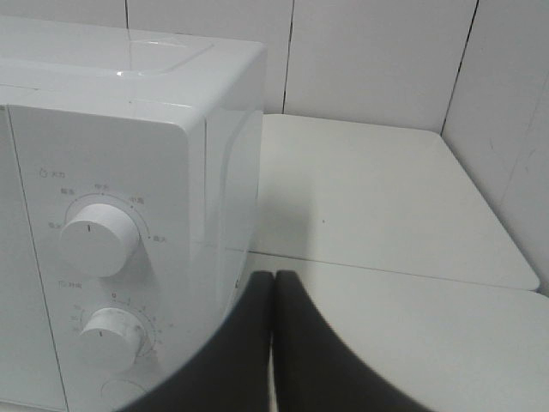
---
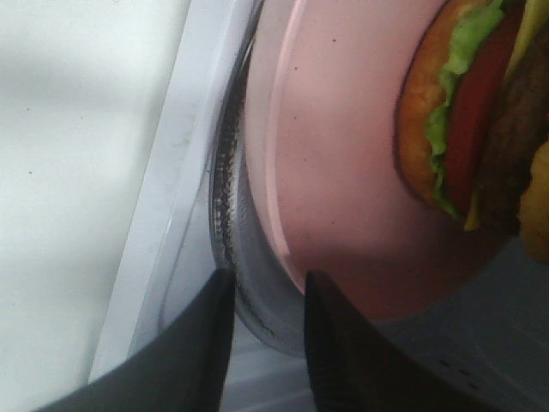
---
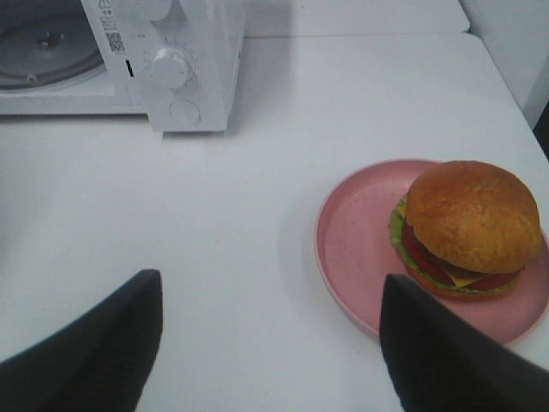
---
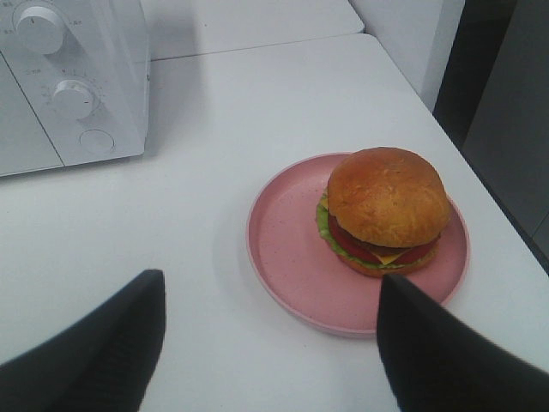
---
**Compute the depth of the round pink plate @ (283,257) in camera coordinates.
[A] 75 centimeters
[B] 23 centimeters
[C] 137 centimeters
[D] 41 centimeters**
D

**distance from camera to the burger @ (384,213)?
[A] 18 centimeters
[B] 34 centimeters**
B

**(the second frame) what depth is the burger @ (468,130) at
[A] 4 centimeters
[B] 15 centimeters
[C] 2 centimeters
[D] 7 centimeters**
B

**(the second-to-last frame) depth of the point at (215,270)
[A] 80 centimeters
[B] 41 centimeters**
B

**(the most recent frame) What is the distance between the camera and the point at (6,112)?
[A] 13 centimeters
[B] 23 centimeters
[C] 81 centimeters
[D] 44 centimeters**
D

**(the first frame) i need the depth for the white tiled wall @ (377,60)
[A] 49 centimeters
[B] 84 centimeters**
B

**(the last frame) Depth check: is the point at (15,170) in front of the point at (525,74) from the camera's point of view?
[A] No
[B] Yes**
B

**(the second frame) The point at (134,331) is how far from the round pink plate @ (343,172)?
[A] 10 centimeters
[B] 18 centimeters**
A

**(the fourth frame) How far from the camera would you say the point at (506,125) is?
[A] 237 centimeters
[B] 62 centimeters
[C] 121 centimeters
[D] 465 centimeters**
C

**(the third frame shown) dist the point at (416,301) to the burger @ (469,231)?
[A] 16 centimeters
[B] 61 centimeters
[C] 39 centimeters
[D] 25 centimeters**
D

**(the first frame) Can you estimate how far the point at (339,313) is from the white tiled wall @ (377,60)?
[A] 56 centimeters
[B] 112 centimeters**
A

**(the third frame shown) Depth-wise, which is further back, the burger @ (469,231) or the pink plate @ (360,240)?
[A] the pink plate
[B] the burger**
A

